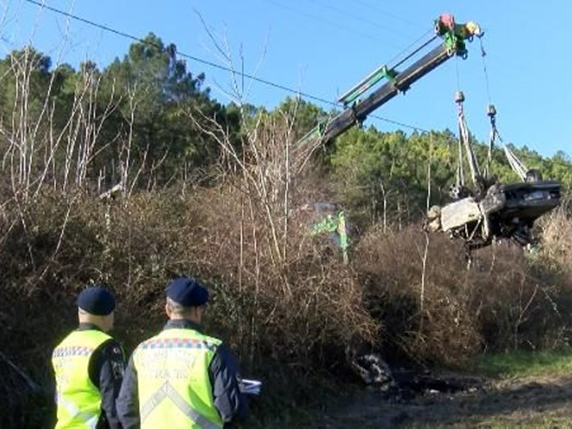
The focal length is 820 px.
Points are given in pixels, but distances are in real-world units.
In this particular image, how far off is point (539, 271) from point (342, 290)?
42.8 ft

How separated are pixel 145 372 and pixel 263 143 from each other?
1191 cm

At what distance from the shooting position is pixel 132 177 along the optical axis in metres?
18.9

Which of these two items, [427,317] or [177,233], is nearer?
[177,233]

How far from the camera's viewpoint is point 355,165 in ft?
110

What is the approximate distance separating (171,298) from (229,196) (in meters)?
11.5

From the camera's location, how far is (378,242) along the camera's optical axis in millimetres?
20665

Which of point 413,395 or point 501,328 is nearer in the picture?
point 413,395

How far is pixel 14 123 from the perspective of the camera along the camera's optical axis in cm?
1462

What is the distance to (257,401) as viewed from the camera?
1298cm

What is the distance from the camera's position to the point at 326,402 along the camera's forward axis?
1473cm

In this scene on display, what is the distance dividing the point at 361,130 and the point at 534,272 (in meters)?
13.7

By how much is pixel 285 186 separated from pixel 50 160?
4.36m

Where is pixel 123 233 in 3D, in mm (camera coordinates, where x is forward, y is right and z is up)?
(13980, -2752, -319)

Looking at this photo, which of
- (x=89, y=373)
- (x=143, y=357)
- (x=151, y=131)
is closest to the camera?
(x=143, y=357)

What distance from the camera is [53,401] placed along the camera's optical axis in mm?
10742

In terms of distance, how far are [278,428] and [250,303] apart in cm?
267

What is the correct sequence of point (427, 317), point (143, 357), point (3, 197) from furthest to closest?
point (427, 317)
point (3, 197)
point (143, 357)

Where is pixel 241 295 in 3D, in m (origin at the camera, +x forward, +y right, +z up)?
(14.39, -0.77, -1.42)

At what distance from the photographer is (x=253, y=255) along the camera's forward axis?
15021 millimetres

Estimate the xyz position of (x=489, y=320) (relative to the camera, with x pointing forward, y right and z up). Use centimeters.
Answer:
(2186, 543, -282)

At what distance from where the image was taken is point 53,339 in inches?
464

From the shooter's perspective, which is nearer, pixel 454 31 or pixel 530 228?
pixel 530 228
